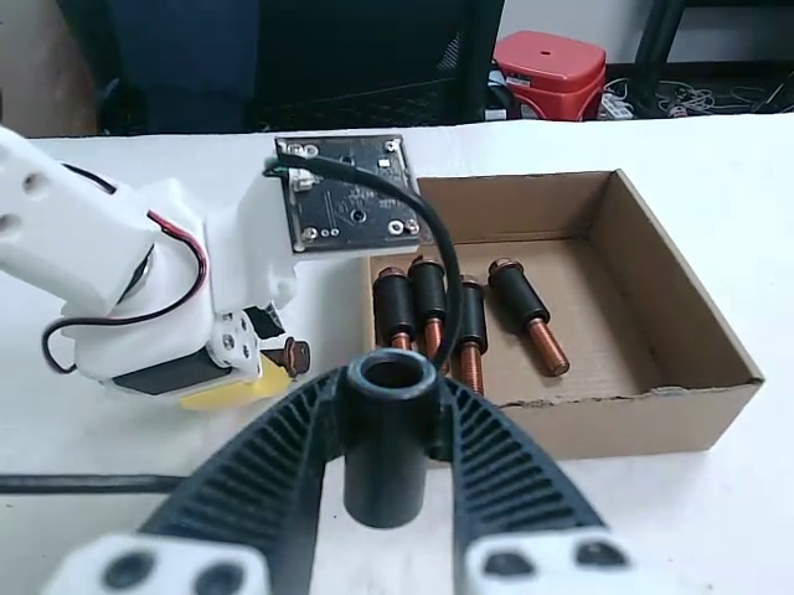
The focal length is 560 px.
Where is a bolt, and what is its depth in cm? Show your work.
Pixel: (511, 288)
Opposite edges: (516, 324), (545, 307)
Apparent span = sqrt((545 - 516)**2 + (324 - 307)**2) = 34 px
Real span ~ 1.7 cm
Distance from the camera = focal length * real span / apparent span = 560 * 1.7 / 34 = 28.0 cm
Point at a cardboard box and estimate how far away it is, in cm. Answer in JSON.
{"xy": [660, 378], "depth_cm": 27.1}
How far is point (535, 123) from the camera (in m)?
0.459
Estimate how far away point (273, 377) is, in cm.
24.6
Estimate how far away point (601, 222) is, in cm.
33.2
